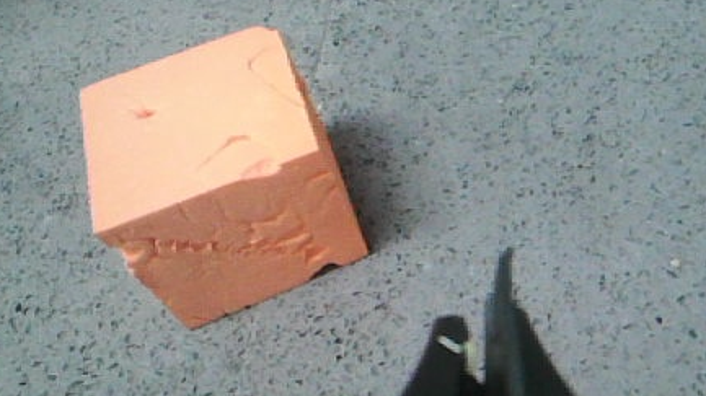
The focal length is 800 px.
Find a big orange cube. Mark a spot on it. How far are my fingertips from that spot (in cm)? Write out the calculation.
Where the fingertips would meet: pixel (488, 375), depth ≈ 11.7 cm
Big orange cube: pixel (217, 191), depth ≈ 22.0 cm
Ahead = object depth - fingertip depth = 22.0 - 11.7 = 10.3 cm
Right of the fingertips ≈ -7.1 cm
Down from the fingertips ≈ -2.2 cm
Total distance = sqrt(ahead^2 + right^2 + down^2) = sqrt(10.3^2 + (-7.1)^2 + (-2.2)^2) = 12.7 cm
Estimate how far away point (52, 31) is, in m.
0.365
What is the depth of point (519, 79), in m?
0.309
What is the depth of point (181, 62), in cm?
25.1
